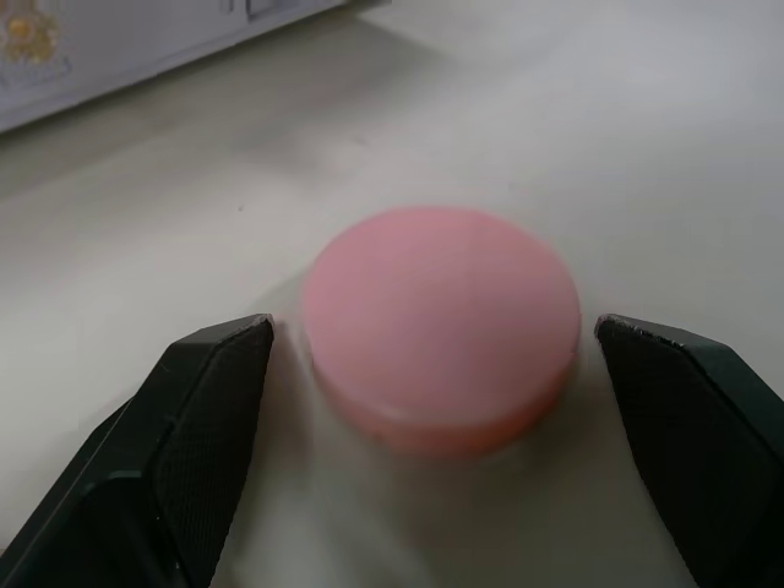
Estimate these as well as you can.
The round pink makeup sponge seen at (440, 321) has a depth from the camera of 3.3 inches.
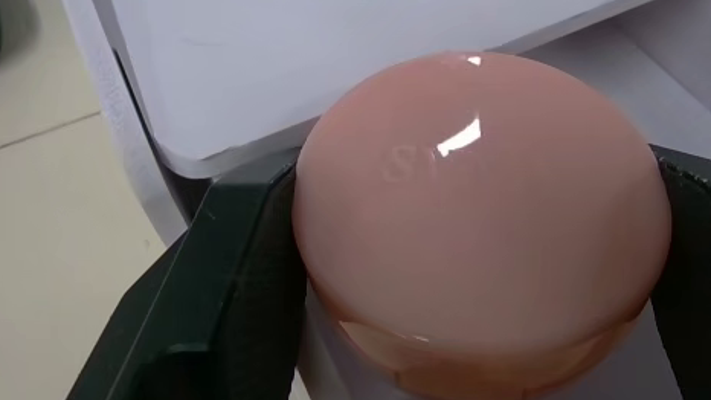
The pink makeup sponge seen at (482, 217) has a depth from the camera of 3.3 inches.
